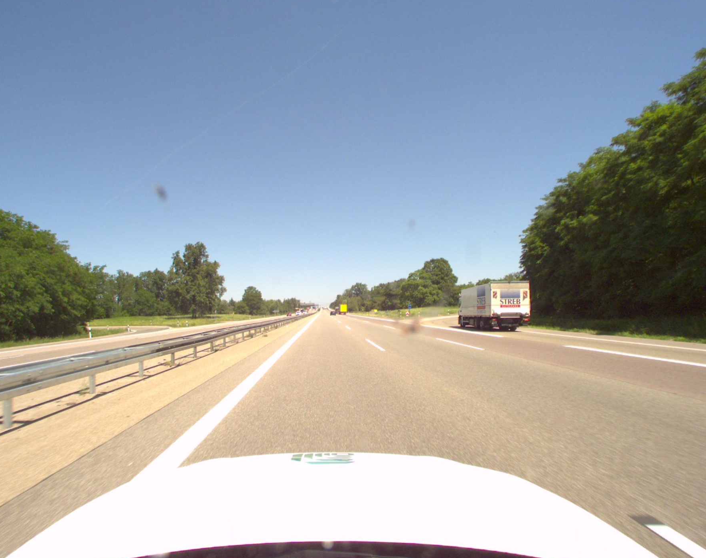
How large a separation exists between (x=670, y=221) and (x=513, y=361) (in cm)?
2014

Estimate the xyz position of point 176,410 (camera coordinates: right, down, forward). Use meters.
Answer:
(-2.79, 2.03, 5.68)

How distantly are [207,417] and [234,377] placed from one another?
138 inches

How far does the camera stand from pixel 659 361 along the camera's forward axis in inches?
460

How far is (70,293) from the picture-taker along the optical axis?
42.1 metres

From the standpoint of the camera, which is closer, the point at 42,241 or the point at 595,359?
the point at 595,359

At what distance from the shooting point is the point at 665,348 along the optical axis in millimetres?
15673

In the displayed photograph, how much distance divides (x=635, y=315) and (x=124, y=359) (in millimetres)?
35580

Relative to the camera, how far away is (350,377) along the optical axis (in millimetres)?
8851

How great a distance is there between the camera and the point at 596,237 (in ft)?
105

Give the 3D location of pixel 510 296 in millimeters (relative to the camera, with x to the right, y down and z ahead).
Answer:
(10167, 1204, 26597)

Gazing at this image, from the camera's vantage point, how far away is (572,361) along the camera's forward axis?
11.6 meters

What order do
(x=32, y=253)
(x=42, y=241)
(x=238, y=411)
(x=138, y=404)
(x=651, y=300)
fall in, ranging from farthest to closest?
(x=42, y=241) > (x=32, y=253) > (x=651, y=300) > (x=138, y=404) > (x=238, y=411)

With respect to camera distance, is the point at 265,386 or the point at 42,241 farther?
the point at 42,241

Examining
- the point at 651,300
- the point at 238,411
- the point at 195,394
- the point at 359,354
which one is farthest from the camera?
the point at 651,300

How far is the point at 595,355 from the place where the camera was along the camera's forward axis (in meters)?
13.1

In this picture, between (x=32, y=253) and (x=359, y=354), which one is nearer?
(x=359, y=354)

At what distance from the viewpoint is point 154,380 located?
8.36 m

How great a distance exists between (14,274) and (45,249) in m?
9.12

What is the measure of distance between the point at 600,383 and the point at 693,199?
2726cm

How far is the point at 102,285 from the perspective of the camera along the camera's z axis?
2461 inches

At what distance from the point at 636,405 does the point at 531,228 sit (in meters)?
43.0

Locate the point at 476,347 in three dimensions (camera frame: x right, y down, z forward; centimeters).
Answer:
(483, 277, 1599)
